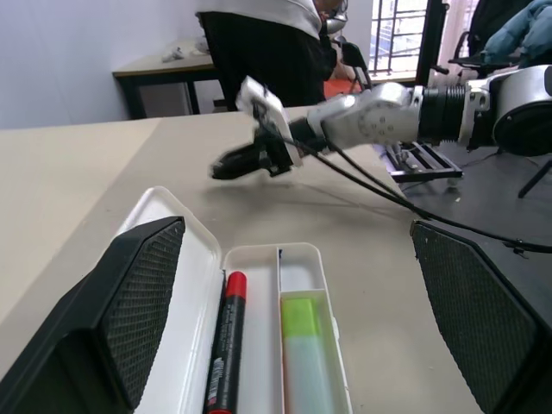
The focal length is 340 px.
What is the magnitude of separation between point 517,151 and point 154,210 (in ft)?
1.086

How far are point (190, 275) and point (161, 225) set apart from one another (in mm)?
185

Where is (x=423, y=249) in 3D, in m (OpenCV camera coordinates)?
(0.042, 0.012, 0.097)

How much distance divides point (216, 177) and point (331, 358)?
0.906ft

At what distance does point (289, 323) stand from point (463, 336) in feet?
0.644

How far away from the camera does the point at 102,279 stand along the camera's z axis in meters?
0.064

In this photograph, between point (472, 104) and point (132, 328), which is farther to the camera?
point (472, 104)

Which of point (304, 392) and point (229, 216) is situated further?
point (229, 216)

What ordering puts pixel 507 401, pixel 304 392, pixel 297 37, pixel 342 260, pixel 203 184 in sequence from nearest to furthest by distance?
pixel 507 401
pixel 304 392
pixel 342 260
pixel 203 184
pixel 297 37

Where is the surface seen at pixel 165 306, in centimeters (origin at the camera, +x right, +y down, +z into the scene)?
(-2.9, 2.5, 8.8)

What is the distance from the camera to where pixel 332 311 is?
0.893 feet

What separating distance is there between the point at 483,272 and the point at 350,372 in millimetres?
187

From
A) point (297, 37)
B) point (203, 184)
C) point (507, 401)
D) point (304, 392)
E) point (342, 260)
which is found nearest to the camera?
point (507, 401)

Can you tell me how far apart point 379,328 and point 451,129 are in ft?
0.725

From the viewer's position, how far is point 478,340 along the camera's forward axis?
0.230 ft

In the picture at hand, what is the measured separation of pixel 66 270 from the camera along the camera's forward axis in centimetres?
35.6

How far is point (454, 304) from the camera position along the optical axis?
0.079 metres

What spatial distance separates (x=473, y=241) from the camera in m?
0.075

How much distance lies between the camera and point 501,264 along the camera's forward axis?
67mm

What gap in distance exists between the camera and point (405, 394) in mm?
212

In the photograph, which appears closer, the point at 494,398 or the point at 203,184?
the point at 494,398

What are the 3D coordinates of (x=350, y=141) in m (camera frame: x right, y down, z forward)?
(0.088, -0.081, 0.404)

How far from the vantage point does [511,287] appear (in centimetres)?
6.2
